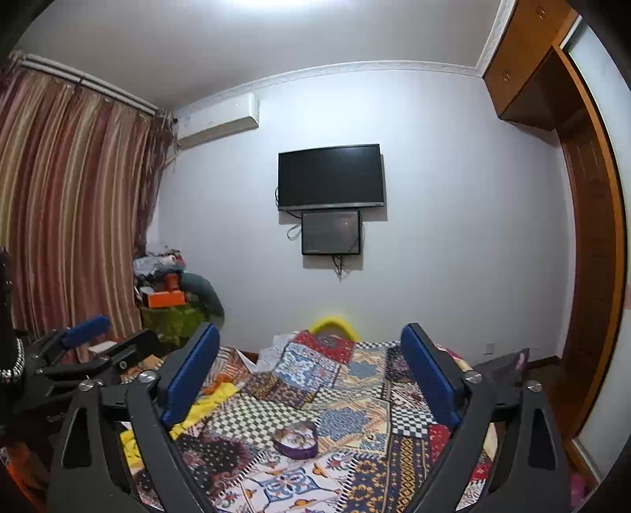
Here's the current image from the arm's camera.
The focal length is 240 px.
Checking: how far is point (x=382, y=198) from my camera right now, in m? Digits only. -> 1.487
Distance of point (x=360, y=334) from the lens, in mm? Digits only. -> 1633
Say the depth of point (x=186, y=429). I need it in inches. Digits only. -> 18.0
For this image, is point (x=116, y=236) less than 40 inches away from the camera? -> No.
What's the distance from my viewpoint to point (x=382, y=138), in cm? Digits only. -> 152.1
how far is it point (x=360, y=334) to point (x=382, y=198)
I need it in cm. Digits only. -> 93.6
